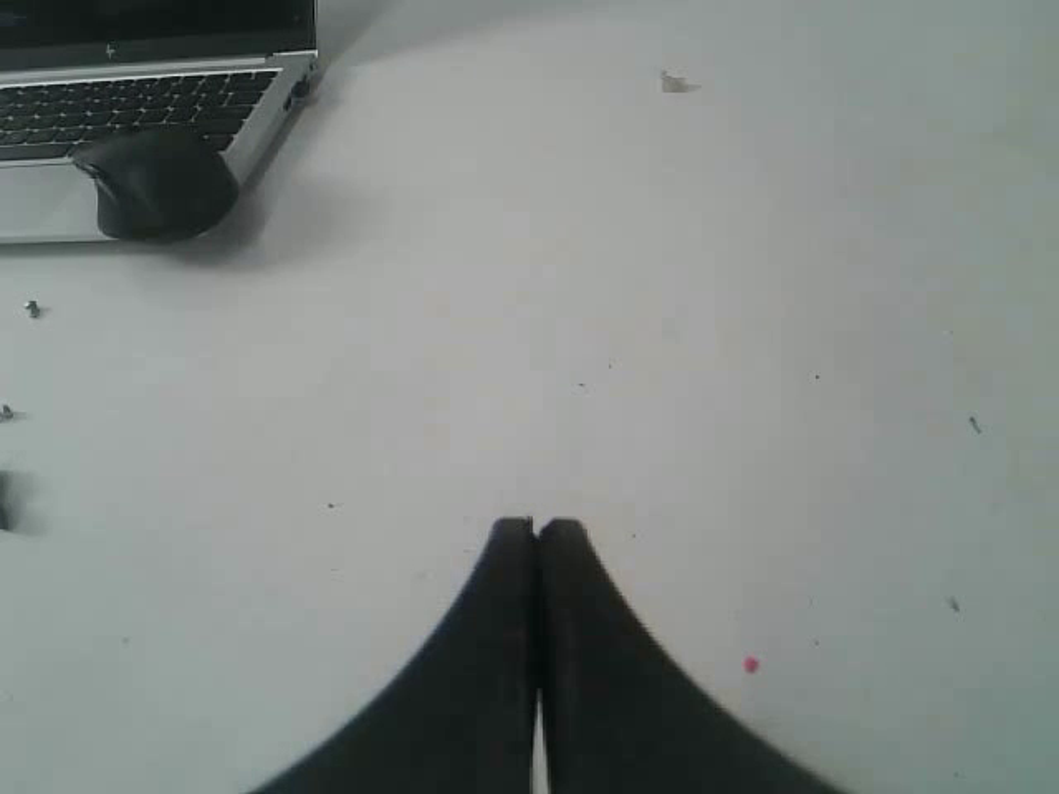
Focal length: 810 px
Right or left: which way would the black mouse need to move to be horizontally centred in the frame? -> right
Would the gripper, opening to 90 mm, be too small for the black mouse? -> nope
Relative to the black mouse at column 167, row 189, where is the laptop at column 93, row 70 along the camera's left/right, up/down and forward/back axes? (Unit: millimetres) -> left by 125 mm, then up by 117 mm, then forward by 172 mm
